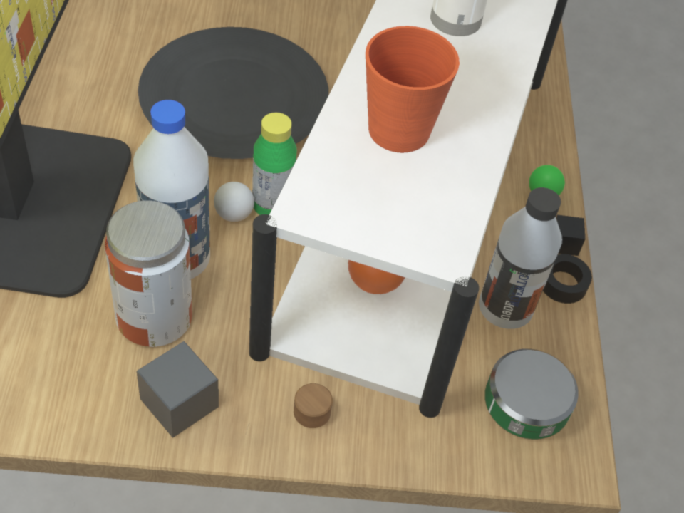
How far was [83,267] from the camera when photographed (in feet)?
3.499

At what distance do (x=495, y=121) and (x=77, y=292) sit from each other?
0.446 meters

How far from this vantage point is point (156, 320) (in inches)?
38.84

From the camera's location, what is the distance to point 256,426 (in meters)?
0.984

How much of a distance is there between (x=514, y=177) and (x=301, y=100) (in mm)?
266

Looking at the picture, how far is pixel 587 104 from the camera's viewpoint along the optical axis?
7.661 feet

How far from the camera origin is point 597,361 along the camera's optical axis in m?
1.062

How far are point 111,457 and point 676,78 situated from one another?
1856mm

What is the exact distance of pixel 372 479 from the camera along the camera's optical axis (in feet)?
3.151

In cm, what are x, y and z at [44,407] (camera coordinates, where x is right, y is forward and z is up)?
(-27.7, 97.7, -14.1)

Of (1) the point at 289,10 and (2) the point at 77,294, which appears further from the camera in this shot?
(1) the point at 289,10

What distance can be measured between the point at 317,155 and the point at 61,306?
1.035 ft

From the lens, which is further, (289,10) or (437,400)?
(289,10)

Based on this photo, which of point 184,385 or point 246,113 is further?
point 246,113

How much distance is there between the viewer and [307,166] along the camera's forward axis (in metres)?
0.922

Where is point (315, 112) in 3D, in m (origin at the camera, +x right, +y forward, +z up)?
(-0.030, 1.228, 0.169)

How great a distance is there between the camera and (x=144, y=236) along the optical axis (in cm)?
93.2
